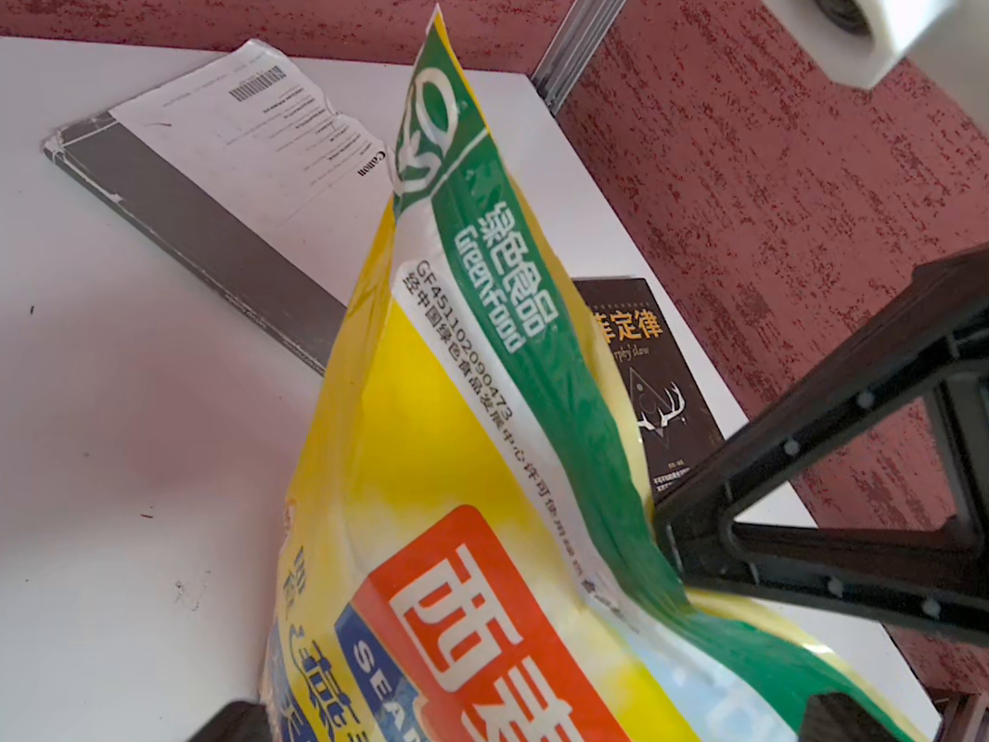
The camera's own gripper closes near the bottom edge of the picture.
Query: Would you say the flat grey box seen at (x=232, y=175) is less than 10 inches from the gripper's fingertips?
Result: Nope
